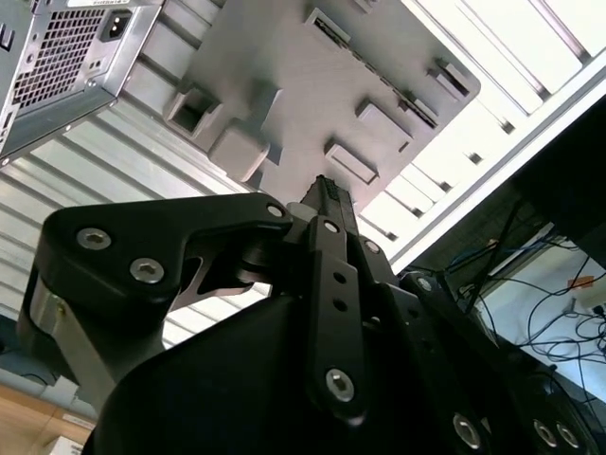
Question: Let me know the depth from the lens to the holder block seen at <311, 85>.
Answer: 0.335 meters.

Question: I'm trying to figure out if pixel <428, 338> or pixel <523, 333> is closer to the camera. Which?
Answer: Pixel <428, 338>.

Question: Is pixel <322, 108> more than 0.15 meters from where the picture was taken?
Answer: Yes.

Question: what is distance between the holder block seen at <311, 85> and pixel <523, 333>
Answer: 1.494 meters.

